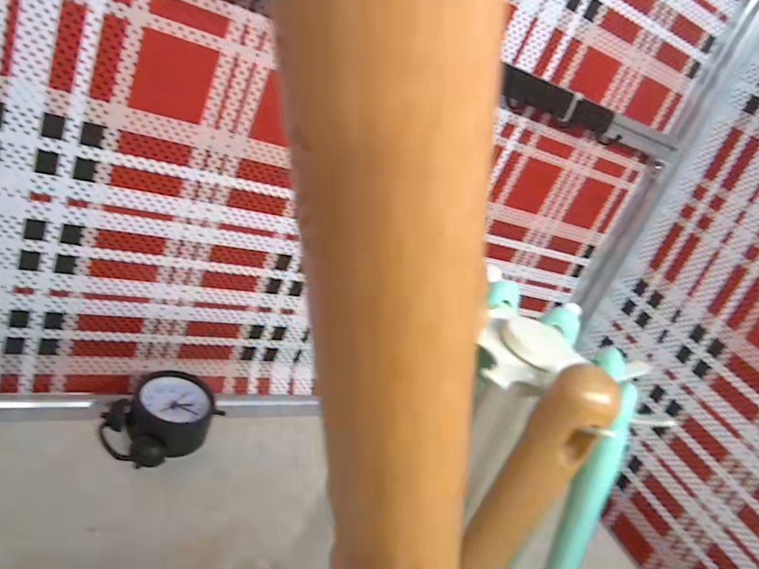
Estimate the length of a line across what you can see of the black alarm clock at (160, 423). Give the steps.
True span ~ 8.3 cm
Opposite edges: (134, 391), (186, 454)
Span in the image = sqrt((186 - 134)**2 + (454 - 391)**2) = 82 px
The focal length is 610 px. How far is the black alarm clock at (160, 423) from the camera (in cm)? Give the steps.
Distance = focal length * true span / span in the image = 610 * 8.3 / 82 = 61.7 cm
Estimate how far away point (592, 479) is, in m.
0.209
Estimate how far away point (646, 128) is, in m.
0.811
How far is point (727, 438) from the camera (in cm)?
80.0
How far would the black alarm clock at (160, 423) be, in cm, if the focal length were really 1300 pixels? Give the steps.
Distance = focal length * true span / span in the image = 1300 * 8.3 / 82 = 131.6 cm
